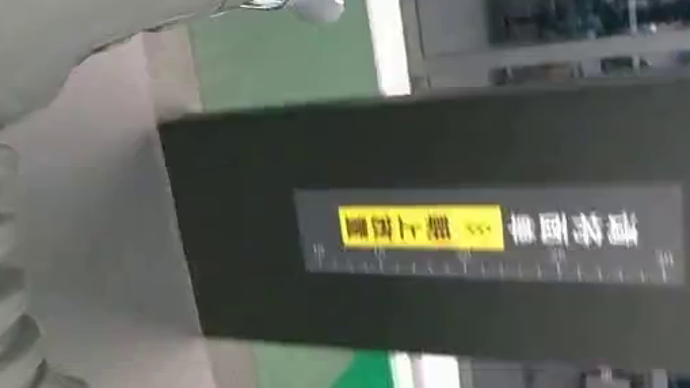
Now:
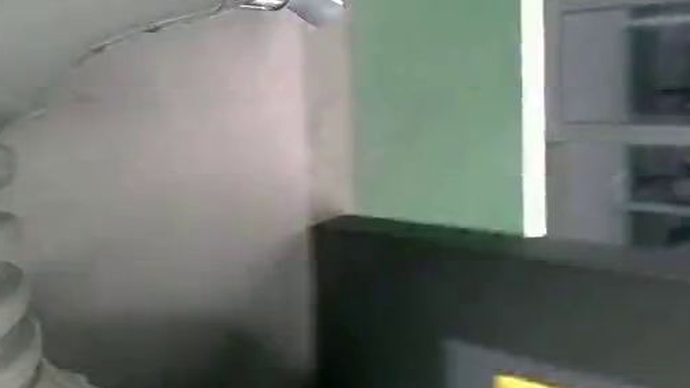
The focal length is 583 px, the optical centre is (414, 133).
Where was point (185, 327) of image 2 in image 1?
[51, 211]
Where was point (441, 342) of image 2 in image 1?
[291, 195]
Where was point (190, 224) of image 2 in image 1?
[40, 118]
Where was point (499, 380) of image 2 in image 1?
[342, 213]
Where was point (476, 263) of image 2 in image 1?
[308, 121]
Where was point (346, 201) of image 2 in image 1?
[193, 103]
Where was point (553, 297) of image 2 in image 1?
[371, 134]
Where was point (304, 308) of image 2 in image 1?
[169, 197]
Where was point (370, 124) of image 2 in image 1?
[210, 33]
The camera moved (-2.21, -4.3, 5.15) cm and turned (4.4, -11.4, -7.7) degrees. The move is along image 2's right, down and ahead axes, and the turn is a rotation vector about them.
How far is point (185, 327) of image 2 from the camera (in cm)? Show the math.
Match in image 1: (51, 211)
Lens distortion: small
With the camera's turn undone = (51, 211) rotated by (-4.4, 11.4, 7.7) degrees = (184, 209)
Parallax in y = 209 - 327 = -118 px
Pixels from centre = 209 - 133 = 76 px
Depth = (focal length × move down - pixels from centre × move ahead) / parallax = (583 × (-4.3) - 76 × 5.15) / (-118) = (-2506.9 - 391.4) / (-118) = -2898.3 / (-118) = 24.6 cm
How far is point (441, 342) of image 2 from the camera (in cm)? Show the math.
Match in image 1: (291, 195)
Lens distortion: small
With the camera's turn undone = (291, 195) rotated by (-4.4, 11.4, 7.7) degrees = (398, 230)
Parallax in y = 230 - 342 = -112 px
Pixels from centre = 230 - 133 = 97 px
Depth = (focal length × move down - pixels from centre × move ahead) / parallax = (583 × (-4.3) - 97 × 5.15) / (-112) = (-2506.9 - 499.55) / (-112) = -3006.45 / (-112) = 26.8 cm
